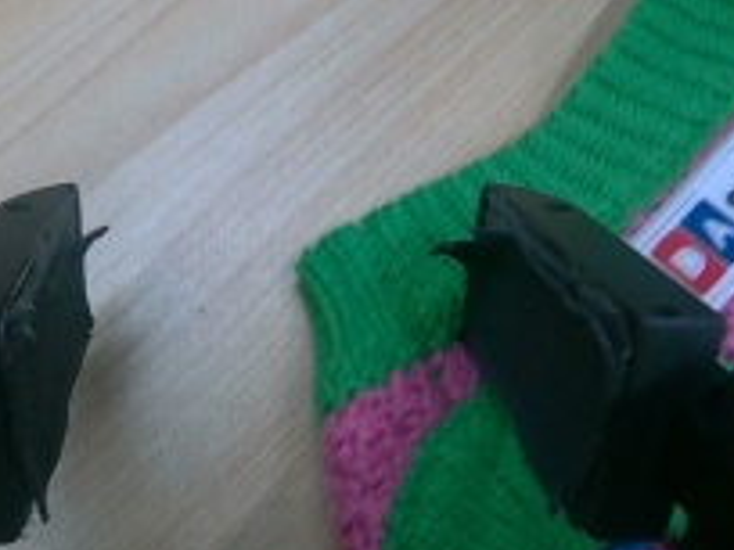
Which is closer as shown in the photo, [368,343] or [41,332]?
[41,332]

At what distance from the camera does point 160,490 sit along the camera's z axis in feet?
0.34

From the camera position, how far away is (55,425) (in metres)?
0.08

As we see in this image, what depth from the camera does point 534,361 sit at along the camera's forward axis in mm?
81

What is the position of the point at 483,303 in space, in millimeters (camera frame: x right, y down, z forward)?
(13, 3, 93)

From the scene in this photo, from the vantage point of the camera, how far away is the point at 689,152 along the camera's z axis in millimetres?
127

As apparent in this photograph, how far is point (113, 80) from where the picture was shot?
0.417 ft

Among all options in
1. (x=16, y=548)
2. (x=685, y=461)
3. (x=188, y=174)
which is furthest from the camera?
(x=188, y=174)

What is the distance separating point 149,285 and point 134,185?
0.058 feet

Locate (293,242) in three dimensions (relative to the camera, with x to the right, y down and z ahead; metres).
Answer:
(-0.012, -0.005, 0.120)

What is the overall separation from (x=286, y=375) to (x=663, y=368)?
5.7 cm

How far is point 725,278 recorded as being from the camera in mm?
117

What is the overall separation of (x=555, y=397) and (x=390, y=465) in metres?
0.03

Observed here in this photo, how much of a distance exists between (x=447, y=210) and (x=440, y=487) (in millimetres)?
38

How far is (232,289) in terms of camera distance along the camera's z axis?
11.6 centimetres

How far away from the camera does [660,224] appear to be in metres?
0.12

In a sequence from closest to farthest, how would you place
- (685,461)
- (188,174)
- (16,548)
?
(685,461), (16,548), (188,174)

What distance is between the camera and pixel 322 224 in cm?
12.2

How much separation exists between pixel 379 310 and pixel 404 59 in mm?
54

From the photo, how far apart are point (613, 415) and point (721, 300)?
55mm

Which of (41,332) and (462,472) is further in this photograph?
(462,472)

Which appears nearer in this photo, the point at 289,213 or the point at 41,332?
the point at 41,332

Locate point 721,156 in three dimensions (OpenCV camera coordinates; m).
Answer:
(0.051, -0.018, 0.125)
